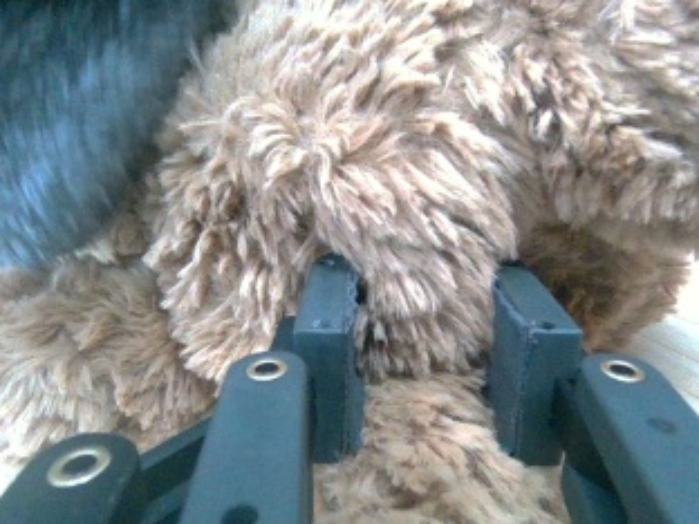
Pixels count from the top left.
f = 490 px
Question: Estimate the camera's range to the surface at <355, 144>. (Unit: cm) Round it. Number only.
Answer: 8

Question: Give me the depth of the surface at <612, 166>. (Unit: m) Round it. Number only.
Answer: 0.08

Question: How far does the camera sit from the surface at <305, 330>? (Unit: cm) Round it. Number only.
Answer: 7

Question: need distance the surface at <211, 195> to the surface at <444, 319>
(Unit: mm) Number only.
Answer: 50

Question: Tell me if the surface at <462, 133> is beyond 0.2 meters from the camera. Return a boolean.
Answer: False

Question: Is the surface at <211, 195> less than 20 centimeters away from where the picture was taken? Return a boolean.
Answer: True

